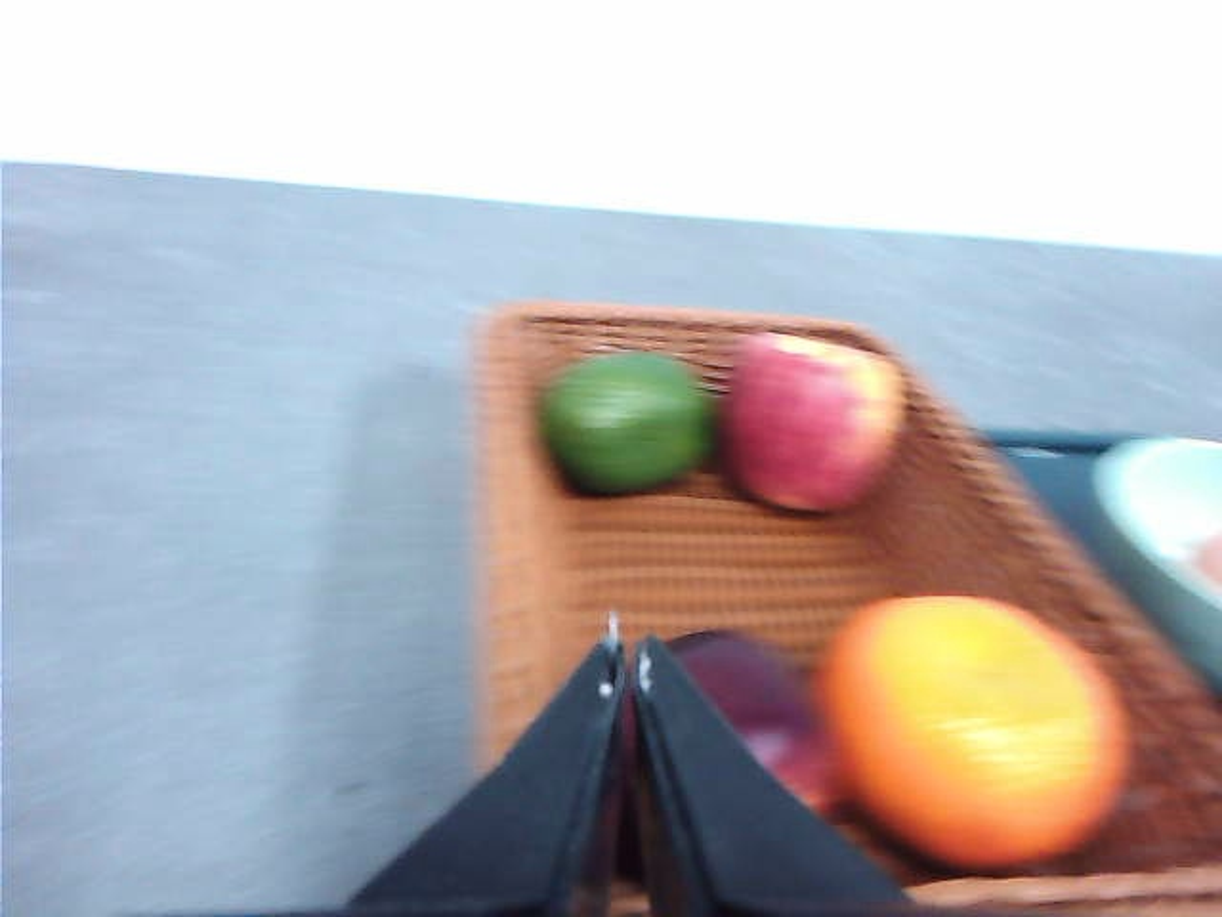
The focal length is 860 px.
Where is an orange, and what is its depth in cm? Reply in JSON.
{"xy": [969, 726], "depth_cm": 22.0}
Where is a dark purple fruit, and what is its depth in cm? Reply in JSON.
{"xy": [753, 705], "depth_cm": 21.1}
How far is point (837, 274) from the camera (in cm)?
66.1
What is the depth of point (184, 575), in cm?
32.0
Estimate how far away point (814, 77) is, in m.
0.685
